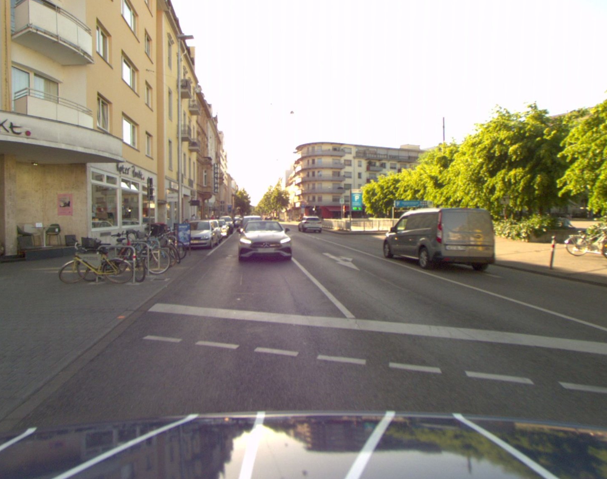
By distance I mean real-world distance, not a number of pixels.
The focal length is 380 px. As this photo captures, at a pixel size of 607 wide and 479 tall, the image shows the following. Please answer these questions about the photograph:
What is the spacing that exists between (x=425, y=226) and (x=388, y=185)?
4534 centimetres

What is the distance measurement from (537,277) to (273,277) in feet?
24.1

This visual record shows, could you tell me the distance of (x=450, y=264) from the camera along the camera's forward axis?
33.2 ft

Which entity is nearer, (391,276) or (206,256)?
(391,276)

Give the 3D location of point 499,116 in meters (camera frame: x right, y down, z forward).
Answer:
(12.15, -7.80, 25.41)

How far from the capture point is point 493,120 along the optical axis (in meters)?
23.3

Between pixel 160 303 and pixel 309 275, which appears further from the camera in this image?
pixel 309 275

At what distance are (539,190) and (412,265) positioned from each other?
11.4 metres

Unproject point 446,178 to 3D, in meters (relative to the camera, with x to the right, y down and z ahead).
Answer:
(12.21, -5.42, 34.87)

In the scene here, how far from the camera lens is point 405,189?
2019 inches

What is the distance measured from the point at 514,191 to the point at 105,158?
2016cm

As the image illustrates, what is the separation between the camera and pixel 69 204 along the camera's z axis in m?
13.9

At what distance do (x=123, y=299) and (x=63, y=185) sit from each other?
9.29 m

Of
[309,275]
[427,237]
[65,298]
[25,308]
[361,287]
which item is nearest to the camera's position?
[25,308]

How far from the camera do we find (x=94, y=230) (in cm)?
1477

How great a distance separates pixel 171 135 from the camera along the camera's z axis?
2898 centimetres

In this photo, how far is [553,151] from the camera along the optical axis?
67.9 ft

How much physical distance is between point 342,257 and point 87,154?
951 cm

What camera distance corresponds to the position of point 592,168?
49.8 ft

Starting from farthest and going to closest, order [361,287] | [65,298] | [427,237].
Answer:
[427,237]
[361,287]
[65,298]

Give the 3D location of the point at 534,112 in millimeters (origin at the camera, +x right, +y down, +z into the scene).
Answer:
(12577, -7079, 22462)

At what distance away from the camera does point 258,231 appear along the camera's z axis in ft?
46.0

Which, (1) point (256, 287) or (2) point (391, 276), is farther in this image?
(2) point (391, 276)
